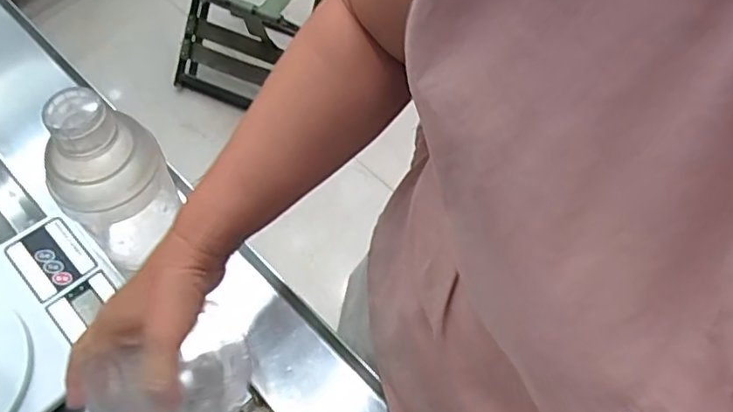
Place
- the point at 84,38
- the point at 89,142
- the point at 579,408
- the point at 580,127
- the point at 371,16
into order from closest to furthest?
the point at 580,127
the point at 579,408
the point at 371,16
the point at 89,142
the point at 84,38

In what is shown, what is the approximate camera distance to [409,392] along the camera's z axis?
0.432 m

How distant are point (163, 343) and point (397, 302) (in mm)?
158

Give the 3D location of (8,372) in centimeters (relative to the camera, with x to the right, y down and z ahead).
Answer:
(-28.9, 13.3, 48.0)

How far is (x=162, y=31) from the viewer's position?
158.2cm

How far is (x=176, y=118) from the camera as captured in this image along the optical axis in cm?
163.6

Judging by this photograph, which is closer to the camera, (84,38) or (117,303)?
(117,303)

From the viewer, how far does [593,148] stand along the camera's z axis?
0.640ft

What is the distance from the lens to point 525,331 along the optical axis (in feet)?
0.742

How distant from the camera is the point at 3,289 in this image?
1.688ft

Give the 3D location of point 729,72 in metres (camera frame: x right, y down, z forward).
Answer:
(0.100, -0.037, 0.169)

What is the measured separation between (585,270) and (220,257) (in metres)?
0.257

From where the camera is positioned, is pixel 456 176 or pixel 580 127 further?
pixel 456 176

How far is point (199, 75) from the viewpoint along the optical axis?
1479 mm

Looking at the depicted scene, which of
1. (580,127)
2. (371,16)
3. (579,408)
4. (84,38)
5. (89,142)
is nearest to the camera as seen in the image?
(580,127)

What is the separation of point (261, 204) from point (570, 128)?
0.250 m

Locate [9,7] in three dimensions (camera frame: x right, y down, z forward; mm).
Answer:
(-444, -246, 705)

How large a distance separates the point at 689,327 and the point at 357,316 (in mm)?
377

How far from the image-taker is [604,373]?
0.214 metres

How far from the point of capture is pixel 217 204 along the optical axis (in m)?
0.392

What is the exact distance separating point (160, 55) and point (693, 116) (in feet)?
5.290

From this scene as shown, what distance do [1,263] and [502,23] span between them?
510 mm

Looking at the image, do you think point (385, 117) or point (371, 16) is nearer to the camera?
point (371, 16)
